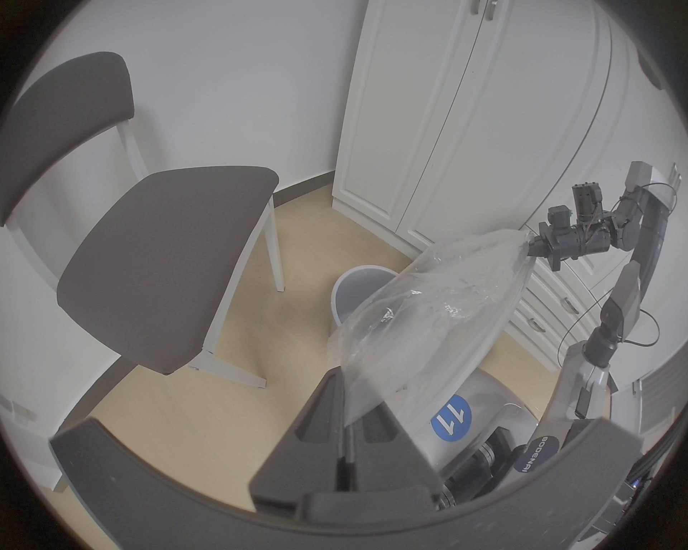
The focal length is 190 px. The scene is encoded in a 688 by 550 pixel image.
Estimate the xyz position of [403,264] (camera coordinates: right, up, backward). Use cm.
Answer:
(28.3, 5.2, -85.4)

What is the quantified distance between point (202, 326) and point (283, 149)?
884mm

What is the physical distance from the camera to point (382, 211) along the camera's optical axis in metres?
0.819

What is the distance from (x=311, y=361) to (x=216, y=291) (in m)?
0.444

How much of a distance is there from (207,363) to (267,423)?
35.9 cm

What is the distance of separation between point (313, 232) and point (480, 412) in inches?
35.20

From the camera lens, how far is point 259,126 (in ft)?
1.898

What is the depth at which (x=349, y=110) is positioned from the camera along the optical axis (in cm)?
59.9

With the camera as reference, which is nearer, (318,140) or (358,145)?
(358,145)

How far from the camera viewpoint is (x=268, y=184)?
11.96 inches

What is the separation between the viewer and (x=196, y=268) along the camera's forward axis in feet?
0.578

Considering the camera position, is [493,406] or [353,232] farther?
[353,232]

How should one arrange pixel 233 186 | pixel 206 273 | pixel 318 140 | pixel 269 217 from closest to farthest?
pixel 206 273, pixel 233 186, pixel 269 217, pixel 318 140

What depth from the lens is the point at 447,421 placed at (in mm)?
270

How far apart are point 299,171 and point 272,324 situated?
0.805 m

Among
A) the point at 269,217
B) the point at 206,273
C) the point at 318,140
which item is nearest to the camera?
the point at 206,273

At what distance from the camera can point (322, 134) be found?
2.798ft

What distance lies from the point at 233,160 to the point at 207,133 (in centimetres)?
15.8

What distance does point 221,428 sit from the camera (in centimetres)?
36.8

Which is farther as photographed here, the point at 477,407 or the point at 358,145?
the point at 358,145

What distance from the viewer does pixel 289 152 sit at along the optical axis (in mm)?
779

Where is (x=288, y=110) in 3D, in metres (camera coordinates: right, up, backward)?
(-0.236, 0.709, -0.614)

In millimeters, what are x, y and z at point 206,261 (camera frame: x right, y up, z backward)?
(-159, 16, -184)
